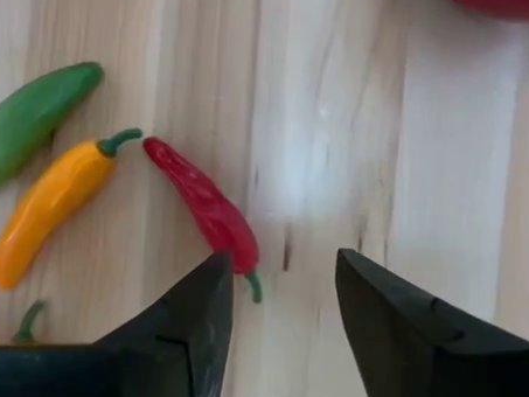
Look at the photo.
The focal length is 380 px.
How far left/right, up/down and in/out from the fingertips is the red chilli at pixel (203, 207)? 1.0 in left, 0.5 in up and 0.7 in forward
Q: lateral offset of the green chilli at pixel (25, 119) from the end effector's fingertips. 3.1 in left
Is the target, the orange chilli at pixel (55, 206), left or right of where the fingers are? left
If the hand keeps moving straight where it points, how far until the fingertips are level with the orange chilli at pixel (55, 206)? 0.5 in
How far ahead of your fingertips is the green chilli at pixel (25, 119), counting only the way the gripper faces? 0.8 in
